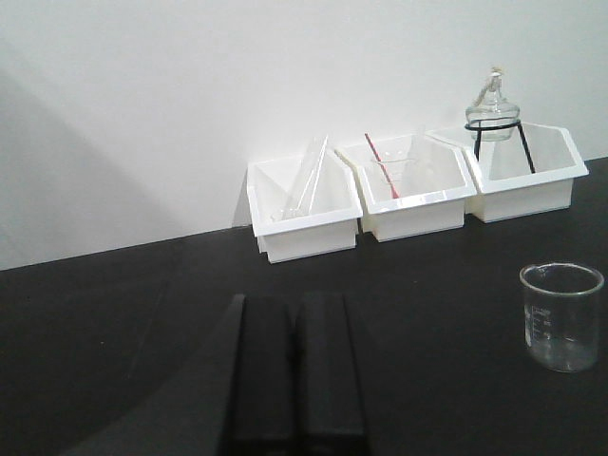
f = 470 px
1. what is distance of the spot at 489,64 to the camera
(Unit: millimeters)
Roughly 853mm.
2. what is distance of the spot at 18,190 to the camera
(Unit: millimeters)
Roughly 819mm.
3. what is distance of the spot at 66,440 to the camera
(Unit: millimeters)
Roughly 396mm.
4. what is distance of the spot at 532,142 to the camera
(Unit: millimeters)
Roughly 753mm.
